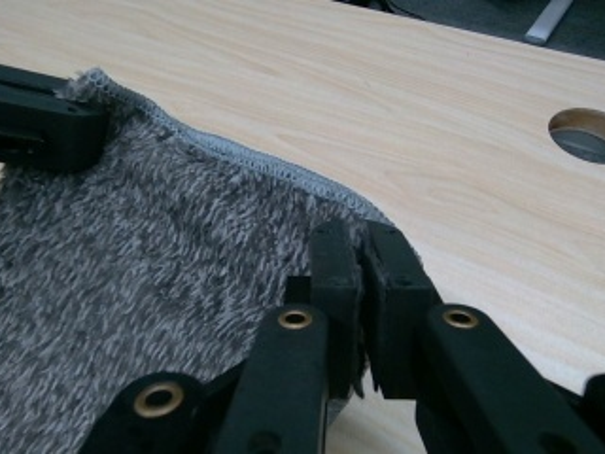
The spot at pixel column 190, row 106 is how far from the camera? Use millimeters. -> About 284 mm.
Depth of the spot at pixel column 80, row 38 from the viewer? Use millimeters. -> Around 352 mm.
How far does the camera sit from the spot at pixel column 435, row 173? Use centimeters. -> 23 cm, roughly.
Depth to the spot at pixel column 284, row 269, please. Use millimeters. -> I'd say 95 mm.
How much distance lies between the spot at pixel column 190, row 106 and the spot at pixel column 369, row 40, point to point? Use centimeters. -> Best guess: 15 cm.
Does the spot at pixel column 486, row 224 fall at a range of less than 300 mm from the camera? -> yes
